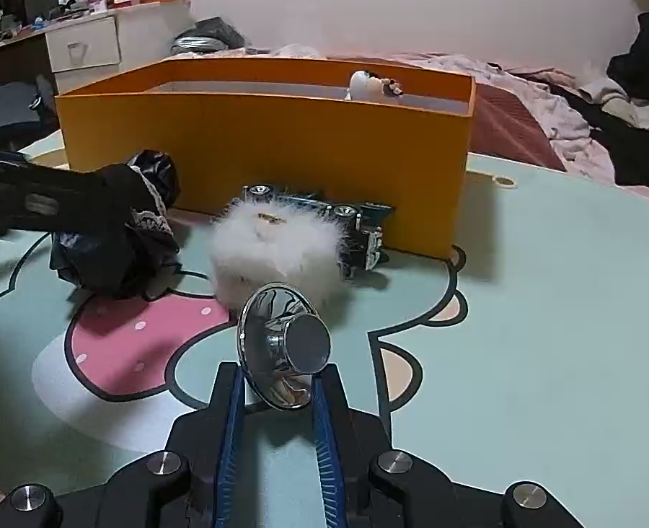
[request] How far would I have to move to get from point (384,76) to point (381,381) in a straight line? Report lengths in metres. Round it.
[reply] Approximately 0.22 metres
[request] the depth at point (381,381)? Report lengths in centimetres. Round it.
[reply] Approximately 14 centimetres
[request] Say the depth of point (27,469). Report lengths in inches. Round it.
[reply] Approximately 4 inches
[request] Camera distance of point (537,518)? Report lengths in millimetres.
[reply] Approximately 60 millimetres
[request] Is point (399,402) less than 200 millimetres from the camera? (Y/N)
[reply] Y
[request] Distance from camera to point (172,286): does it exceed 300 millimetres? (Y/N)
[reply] N
